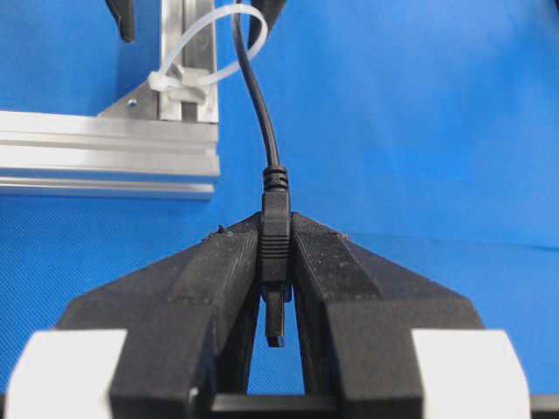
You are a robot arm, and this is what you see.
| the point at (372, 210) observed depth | 12.4 inches |
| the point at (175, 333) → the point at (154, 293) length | 0.5 inches |
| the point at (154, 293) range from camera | 3.1 inches |
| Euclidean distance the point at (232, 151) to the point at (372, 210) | 3.4 inches |
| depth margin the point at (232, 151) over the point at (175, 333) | 9.5 inches |
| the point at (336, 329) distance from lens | 2.7 inches |
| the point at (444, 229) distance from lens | 12.6 inches |
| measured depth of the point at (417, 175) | 13.1 inches |
